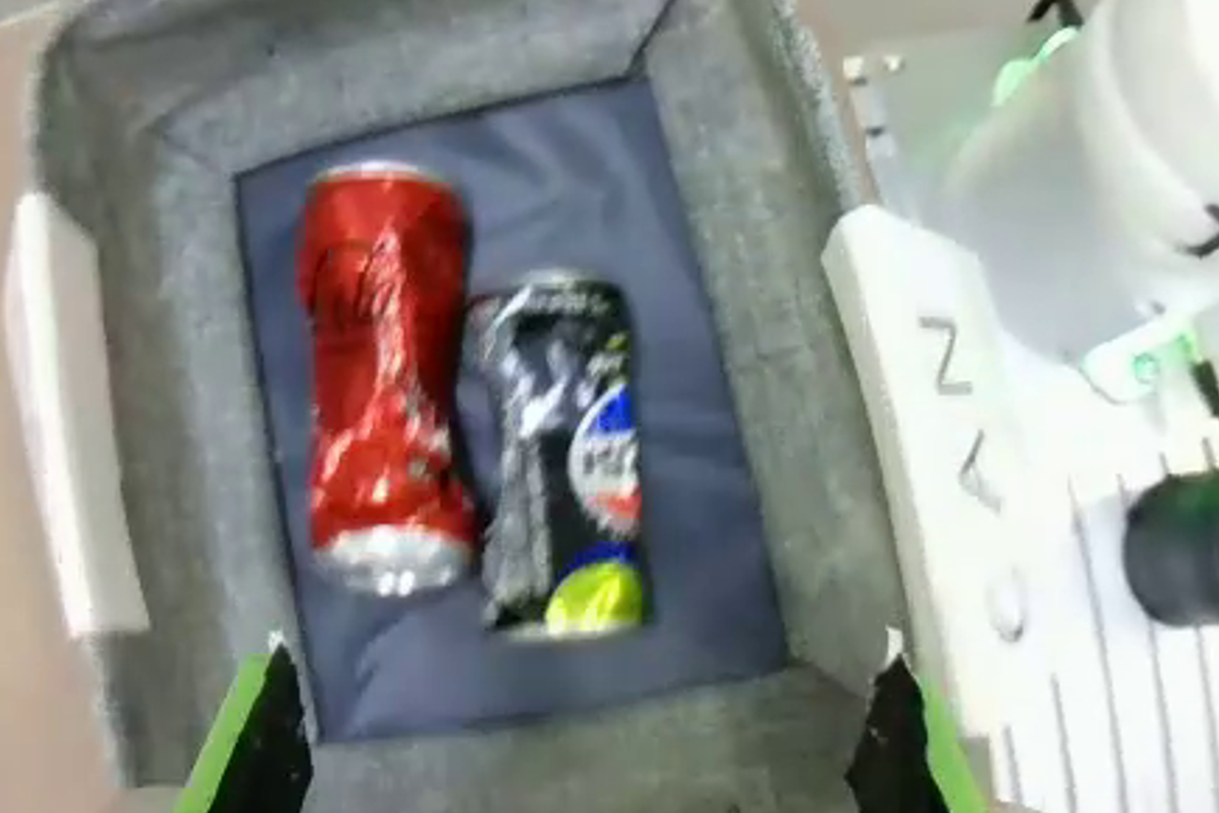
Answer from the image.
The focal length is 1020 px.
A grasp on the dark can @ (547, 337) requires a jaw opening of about 4 cm.
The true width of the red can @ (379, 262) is 4 cm.
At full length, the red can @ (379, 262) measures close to 13 cm.
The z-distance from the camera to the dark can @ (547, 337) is 30 cm.
